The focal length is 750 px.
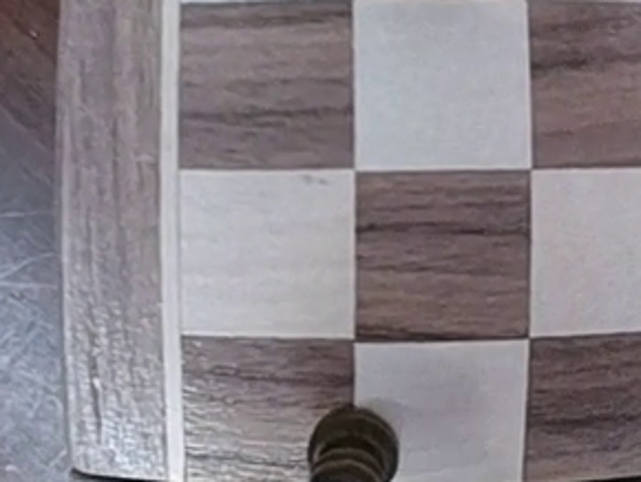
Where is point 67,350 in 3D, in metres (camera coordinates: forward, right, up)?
(0.135, -0.047, -0.021)

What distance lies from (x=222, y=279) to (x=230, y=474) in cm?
3.7

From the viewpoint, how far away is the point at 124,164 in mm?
130

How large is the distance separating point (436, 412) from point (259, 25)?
0.245ft

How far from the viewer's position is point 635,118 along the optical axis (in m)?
0.124

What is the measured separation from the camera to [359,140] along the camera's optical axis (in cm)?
12.7

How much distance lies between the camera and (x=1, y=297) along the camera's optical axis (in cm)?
16.1

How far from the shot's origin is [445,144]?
126 mm

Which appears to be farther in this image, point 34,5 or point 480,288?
point 34,5

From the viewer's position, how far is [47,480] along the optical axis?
0.165 m

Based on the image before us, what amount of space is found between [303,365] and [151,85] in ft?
0.185

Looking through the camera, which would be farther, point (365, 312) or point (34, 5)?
point (34, 5)

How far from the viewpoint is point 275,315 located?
0.131 metres

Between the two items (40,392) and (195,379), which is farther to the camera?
(40,392)

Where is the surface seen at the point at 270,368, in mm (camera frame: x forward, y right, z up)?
(132, -9, -23)

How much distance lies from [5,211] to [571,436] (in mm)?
127

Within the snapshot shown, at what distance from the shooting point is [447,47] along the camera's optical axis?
12.4 centimetres

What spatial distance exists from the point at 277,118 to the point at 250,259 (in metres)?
0.025

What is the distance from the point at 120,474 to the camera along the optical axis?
0.136 m

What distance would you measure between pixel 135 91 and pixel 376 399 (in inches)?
2.72

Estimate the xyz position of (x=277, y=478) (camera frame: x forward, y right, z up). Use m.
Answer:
(0.134, -0.008, -0.044)
